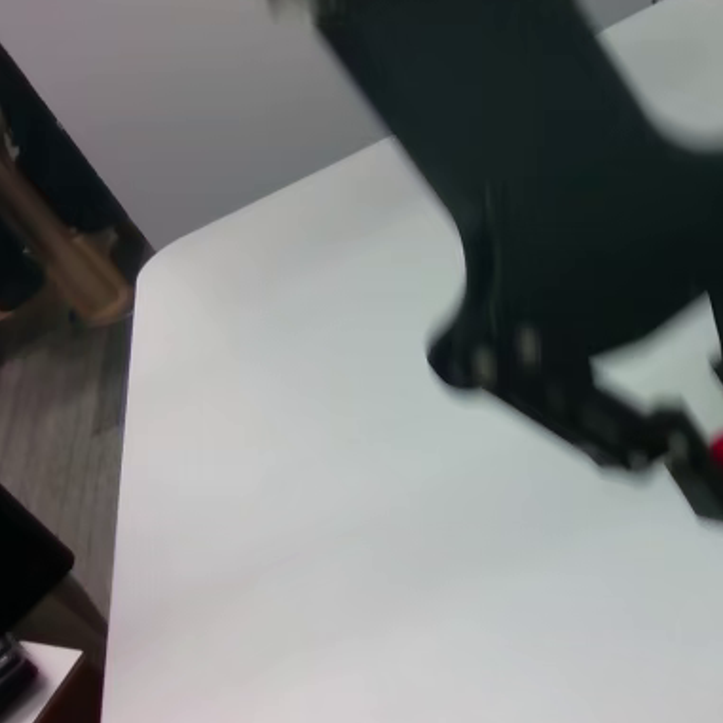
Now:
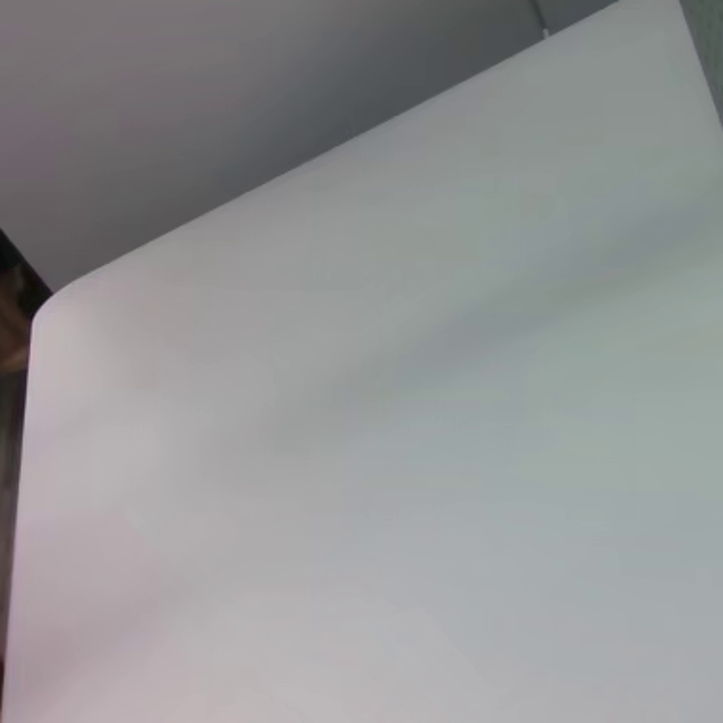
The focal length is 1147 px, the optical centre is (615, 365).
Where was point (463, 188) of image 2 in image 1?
hidden
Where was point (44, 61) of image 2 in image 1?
[158, 20]
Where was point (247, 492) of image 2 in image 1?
[353, 458]
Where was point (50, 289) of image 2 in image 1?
[152, 247]
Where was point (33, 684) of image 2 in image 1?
[142, 640]
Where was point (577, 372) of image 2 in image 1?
[689, 351]
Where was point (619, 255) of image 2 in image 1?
out of view
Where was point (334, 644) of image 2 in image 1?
[441, 616]
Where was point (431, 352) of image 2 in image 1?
hidden
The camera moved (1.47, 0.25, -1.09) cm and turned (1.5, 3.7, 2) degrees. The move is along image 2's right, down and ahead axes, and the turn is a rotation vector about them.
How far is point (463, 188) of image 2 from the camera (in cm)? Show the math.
In image 1: hidden, so can't triangulate
Estimated depth: about 60.5 cm
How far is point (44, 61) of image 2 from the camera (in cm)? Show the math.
In image 1: (158, 20)
Lens distortion: too large to triangulate
Estimated depth: about 71.9 cm
